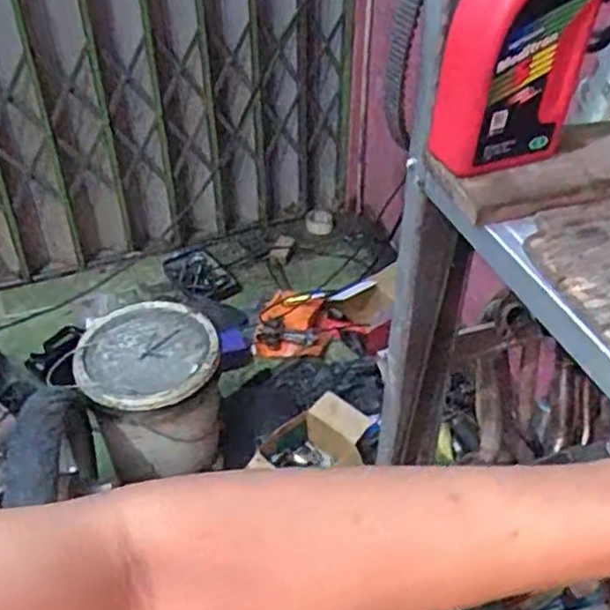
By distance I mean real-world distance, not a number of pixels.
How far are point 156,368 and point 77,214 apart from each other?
841 mm

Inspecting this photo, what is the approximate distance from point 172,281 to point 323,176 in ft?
1.917

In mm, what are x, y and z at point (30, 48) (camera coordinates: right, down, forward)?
(-663, -620, 1710)

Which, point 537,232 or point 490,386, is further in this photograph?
point 490,386

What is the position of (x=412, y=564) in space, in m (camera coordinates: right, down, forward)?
(0.047, 0.112, 0.307)

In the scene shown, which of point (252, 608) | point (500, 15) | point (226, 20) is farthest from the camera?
point (226, 20)

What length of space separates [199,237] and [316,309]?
0.495 meters

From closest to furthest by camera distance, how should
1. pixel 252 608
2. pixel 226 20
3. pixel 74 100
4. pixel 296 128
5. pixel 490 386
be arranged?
pixel 252 608 < pixel 490 386 < pixel 226 20 < pixel 74 100 < pixel 296 128

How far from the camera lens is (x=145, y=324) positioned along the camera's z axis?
152.1cm

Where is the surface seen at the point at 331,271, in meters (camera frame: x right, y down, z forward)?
(0.075, -0.092, 1.946)

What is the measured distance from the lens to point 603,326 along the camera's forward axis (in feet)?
1.565

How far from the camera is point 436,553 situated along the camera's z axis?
0.308 metres

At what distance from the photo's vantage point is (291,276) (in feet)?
6.521

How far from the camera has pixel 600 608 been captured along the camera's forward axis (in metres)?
0.885

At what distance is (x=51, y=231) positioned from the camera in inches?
83.82

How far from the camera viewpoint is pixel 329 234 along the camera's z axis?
7.446 feet

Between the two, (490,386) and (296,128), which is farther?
(296,128)

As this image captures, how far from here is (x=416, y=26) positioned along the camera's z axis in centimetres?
58.3

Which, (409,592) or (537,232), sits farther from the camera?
(537,232)

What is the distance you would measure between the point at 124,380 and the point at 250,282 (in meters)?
0.727

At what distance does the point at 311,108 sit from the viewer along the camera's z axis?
2.039 meters

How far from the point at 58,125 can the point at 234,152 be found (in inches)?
19.04

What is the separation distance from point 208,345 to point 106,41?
984 mm
